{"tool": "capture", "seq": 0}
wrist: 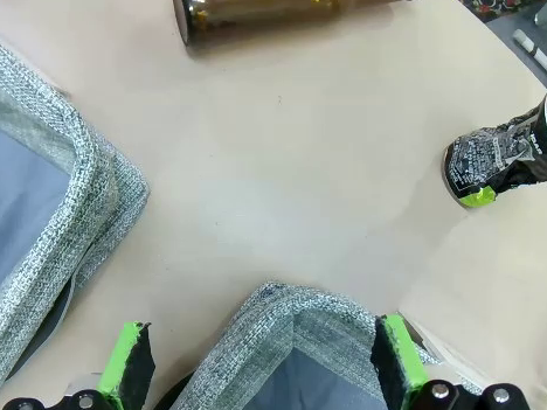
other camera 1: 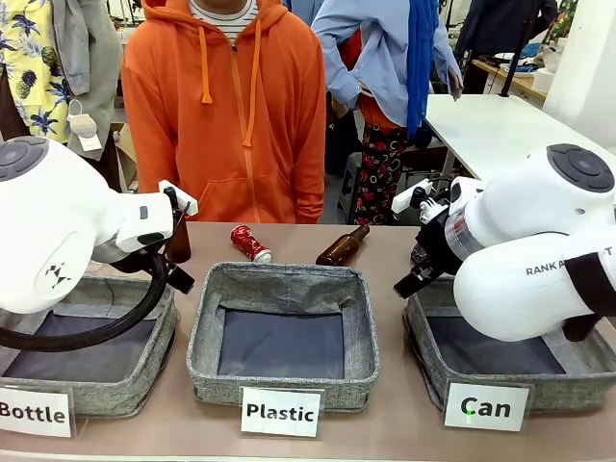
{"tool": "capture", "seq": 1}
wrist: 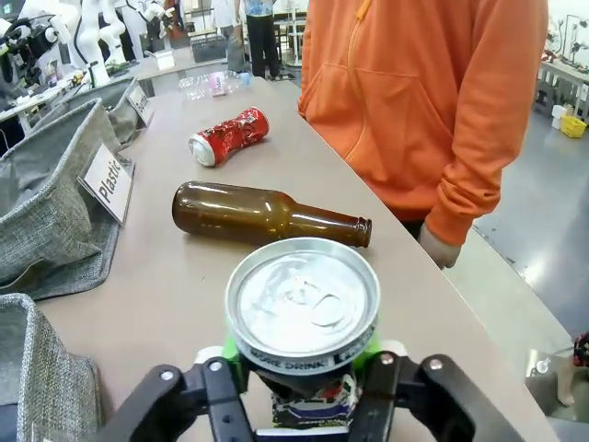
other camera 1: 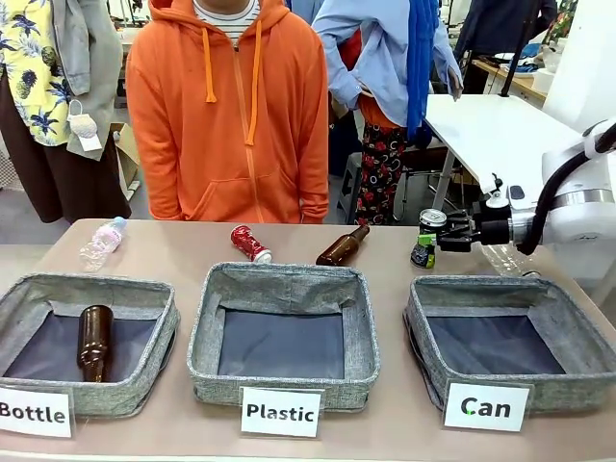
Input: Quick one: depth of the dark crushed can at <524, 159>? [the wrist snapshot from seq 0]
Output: It's 22.6 cm away.
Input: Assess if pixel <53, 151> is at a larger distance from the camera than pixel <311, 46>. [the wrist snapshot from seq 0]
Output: no
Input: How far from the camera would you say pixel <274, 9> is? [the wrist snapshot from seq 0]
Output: Estimated at 25.6 cm.
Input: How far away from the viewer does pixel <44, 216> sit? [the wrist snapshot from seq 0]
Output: I'd say 24.1 cm.
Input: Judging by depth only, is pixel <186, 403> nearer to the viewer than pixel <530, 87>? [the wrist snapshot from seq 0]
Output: yes
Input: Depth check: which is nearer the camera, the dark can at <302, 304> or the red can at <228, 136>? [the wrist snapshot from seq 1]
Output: The dark can is in front.
